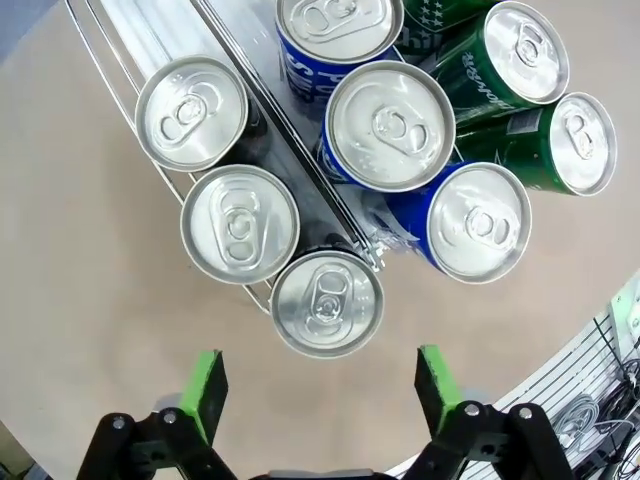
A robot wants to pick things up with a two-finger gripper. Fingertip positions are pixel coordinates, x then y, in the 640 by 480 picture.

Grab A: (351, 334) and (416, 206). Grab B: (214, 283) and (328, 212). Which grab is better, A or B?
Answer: B

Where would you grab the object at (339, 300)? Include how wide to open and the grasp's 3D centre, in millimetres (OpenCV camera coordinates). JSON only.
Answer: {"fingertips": [[176, 214], [322, 214]], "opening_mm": 75, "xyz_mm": [-37, -14, 177]}

